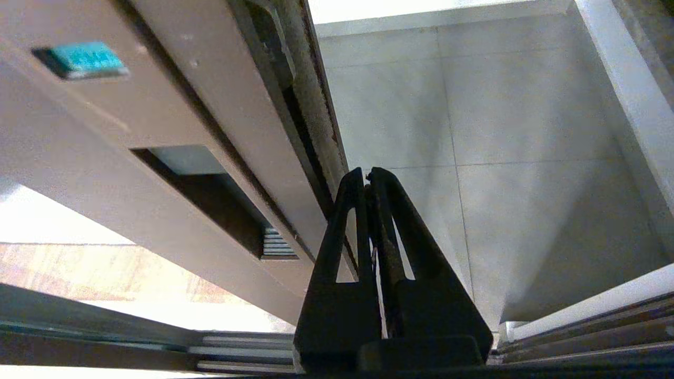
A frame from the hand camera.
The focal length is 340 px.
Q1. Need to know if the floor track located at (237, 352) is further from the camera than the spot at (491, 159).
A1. No

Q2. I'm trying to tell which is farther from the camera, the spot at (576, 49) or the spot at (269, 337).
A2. spot at (576, 49)

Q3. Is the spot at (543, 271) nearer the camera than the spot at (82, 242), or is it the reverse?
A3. spot at (543, 271)

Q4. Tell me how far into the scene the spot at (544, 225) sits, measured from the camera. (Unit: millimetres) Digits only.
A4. 1156

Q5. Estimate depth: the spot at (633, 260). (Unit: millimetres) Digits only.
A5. 1043

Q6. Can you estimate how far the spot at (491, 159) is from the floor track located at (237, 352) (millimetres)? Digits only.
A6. 1115

